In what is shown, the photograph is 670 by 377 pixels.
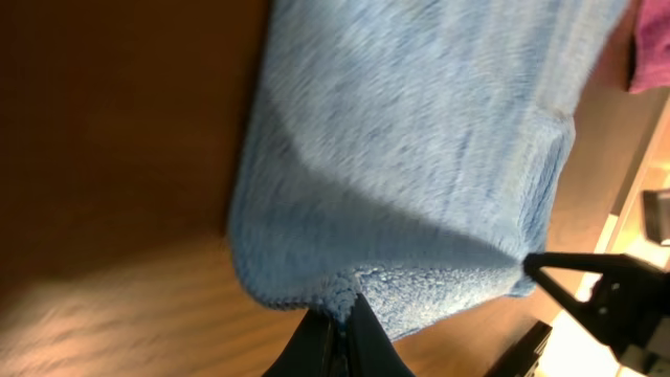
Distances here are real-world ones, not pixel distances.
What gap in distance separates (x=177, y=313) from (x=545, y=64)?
0.809 ft

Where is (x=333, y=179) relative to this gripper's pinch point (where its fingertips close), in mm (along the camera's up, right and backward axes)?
(37, -1, -28)

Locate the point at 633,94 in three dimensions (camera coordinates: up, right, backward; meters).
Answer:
(0.142, 0.446, -0.507)

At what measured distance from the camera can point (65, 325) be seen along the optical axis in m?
0.08

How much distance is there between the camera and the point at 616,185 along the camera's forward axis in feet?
2.36

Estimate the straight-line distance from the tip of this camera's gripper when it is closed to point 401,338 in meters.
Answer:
0.13

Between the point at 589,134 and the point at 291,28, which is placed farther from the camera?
the point at 589,134

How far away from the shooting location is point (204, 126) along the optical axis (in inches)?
3.43

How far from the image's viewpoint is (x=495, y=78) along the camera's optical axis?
177mm

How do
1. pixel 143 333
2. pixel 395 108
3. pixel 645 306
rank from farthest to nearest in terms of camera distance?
pixel 645 306 > pixel 395 108 > pixel 143 333

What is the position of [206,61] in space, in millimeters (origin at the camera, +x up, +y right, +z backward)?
(31, -32, -83)

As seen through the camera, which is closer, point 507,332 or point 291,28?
point 291,28

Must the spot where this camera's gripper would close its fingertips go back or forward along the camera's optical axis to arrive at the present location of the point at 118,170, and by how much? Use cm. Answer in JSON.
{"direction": "back", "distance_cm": 1.9}

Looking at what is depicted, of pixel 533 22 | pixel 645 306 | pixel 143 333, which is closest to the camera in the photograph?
pixel 143 333

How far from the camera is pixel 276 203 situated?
0.358 feet

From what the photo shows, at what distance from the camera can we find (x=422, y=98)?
0.467ft

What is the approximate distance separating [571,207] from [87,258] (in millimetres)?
518

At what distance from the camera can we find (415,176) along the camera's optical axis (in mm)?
155

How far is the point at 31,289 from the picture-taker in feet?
0.24

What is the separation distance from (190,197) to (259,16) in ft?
0.17

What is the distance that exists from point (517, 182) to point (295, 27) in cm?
20.0

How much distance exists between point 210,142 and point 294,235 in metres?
0.04

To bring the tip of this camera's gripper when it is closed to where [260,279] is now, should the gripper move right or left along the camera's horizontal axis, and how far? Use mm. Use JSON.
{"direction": "left", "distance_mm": 24}

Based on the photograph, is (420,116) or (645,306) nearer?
(420,116)

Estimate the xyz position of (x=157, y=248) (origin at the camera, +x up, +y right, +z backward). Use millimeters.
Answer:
(-15, -47, -88)

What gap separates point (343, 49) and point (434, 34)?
0.05 metres

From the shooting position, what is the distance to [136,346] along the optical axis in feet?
0.30
